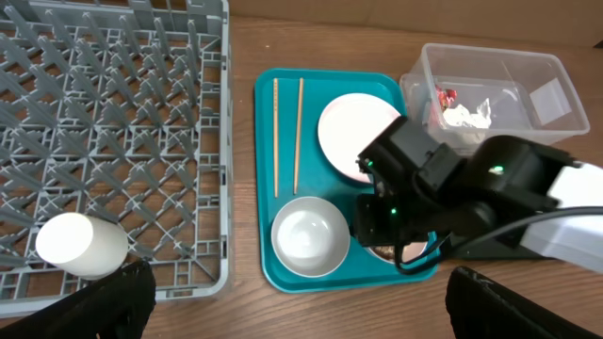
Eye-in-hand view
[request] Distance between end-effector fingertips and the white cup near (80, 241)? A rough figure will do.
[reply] 14 inches.
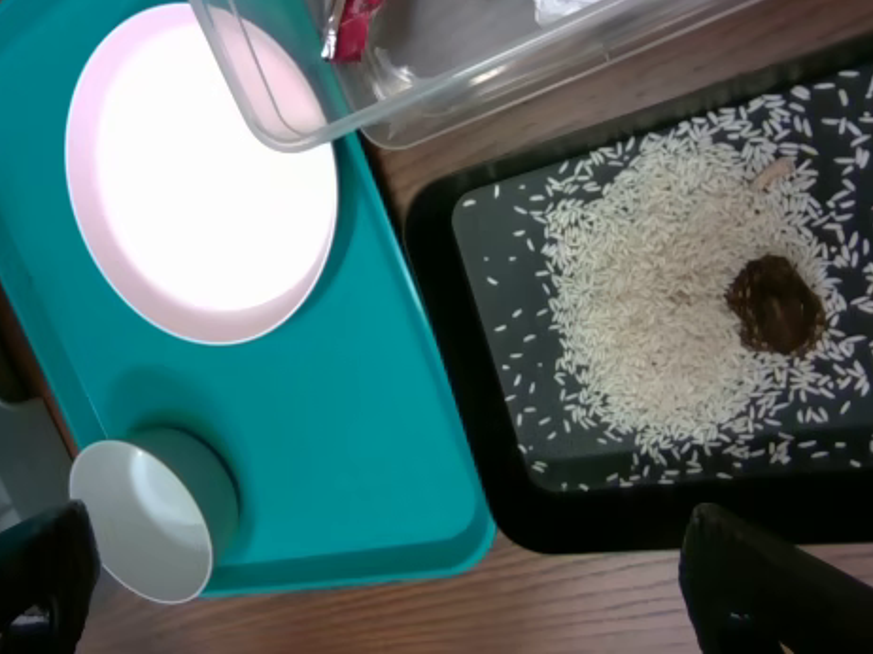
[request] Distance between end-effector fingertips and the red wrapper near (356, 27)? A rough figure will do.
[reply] 9 inches.
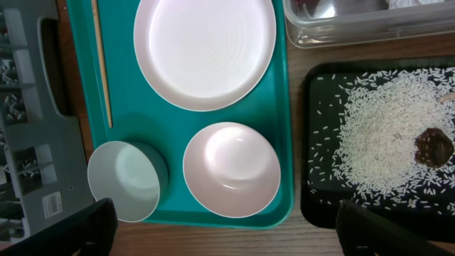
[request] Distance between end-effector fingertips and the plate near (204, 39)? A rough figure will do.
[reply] 10 inches.
